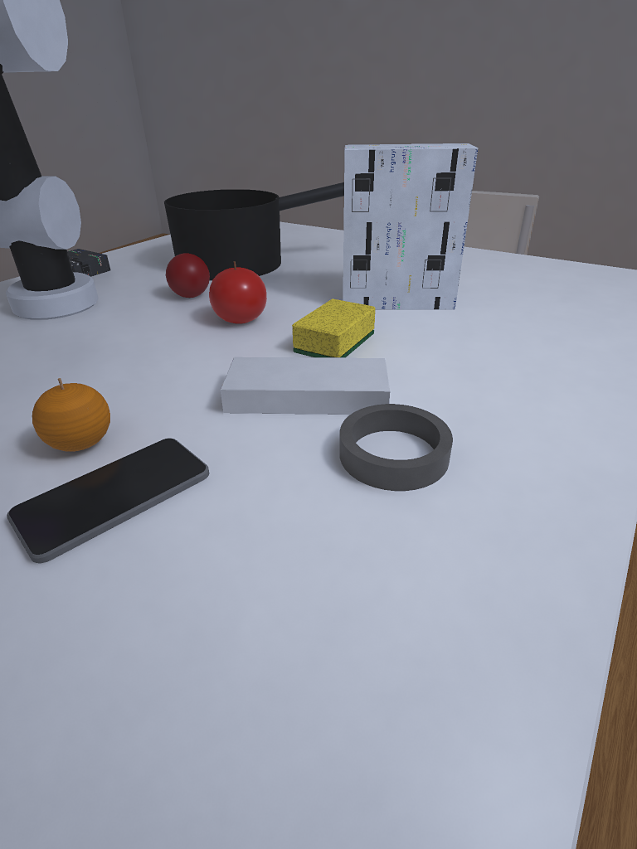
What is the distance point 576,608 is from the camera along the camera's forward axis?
1.034 feet

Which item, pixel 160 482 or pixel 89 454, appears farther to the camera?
pixel 89 454

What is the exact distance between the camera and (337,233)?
1.138m

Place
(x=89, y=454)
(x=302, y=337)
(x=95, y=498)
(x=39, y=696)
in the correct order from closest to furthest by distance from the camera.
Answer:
(x=39, y=696), (x=95, y=498), (x=89, y=454), (x=302, y=337)

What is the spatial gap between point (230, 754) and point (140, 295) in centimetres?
71.8

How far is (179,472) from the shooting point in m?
0.421

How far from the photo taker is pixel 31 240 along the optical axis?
2.256 feet

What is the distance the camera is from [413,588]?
33.0 centimetres

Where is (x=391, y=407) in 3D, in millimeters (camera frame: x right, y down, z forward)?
(69, -16, 471)

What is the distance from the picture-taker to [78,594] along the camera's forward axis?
1.081 ft

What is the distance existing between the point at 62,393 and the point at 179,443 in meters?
0.107

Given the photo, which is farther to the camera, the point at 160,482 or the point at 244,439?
the point at 244,439

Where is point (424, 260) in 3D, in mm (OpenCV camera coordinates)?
(148, -229, 701)

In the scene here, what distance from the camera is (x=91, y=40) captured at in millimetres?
3794

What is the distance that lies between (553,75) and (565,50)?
122 mm

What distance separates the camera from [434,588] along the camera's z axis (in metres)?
0.329

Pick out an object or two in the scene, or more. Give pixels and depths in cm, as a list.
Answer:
- pot [235,227]: 82.2 cm
- ball [187,275]: 75.4 cm

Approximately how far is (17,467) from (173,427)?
0.137 meters
